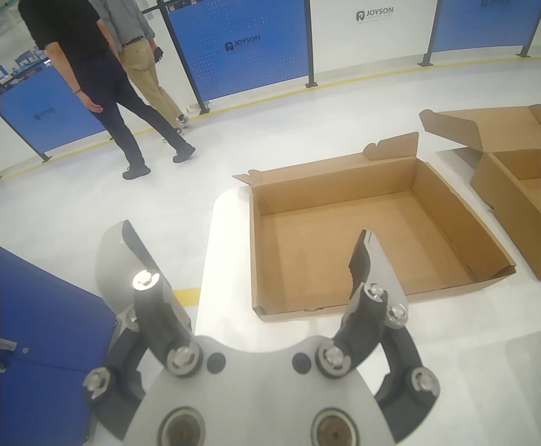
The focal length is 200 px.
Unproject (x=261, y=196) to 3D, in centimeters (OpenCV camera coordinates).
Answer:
(0.1, -5.1, 40.0)

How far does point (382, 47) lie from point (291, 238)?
3319mm

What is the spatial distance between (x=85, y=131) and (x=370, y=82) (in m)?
4.070

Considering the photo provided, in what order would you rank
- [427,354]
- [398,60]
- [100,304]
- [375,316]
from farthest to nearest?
[398,60], [100,304], [427,354], [375,316]

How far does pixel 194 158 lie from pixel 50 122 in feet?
8.500

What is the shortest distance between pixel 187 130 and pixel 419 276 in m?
2.886

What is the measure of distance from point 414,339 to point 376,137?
1877 mm

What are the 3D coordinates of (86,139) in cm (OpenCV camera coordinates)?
(-281.8, -133.2, 307.8)

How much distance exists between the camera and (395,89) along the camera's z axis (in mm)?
2183

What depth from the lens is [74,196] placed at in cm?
218.4

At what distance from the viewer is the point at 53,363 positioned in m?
0.755

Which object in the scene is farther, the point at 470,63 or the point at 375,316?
the point at 470,63

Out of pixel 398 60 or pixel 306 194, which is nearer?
pixel 306 194

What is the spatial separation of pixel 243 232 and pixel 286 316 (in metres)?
0.192

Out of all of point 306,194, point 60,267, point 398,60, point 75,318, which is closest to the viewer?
point 306,194

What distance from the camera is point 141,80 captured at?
5.680 ft

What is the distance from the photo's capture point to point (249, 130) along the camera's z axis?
7.324ft

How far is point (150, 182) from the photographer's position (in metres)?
2.006

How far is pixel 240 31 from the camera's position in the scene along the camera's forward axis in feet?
7.134

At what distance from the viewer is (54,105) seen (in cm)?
253.5

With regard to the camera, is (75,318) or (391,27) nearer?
(75,318)

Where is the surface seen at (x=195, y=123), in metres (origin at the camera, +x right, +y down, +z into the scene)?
(-0.888, -1.345, 2.695)

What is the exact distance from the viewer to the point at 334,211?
394 millimetres
